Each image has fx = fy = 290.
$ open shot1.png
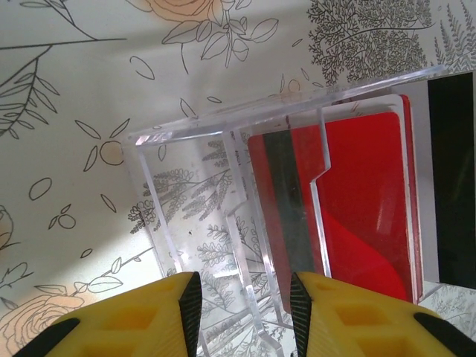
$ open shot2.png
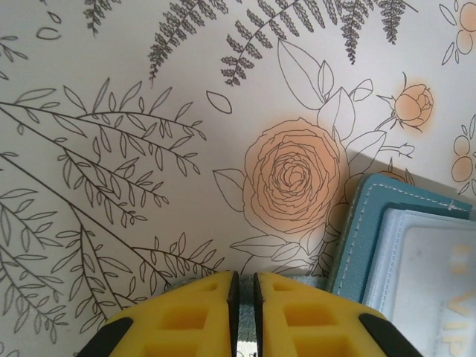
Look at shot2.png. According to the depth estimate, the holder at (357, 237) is 10 centimetres from the camera.
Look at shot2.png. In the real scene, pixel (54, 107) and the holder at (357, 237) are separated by 10 centimetres, point to point.
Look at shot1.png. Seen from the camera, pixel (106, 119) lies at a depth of 10 centimetres.
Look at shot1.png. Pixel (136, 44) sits 11 centimetres from the camera.
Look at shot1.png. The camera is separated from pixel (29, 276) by 9 centimetres.
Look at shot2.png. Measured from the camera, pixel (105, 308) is 8 centimetres away.
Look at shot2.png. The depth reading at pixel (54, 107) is 7 centimetres.
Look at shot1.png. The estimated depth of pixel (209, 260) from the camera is 13 centimetres.
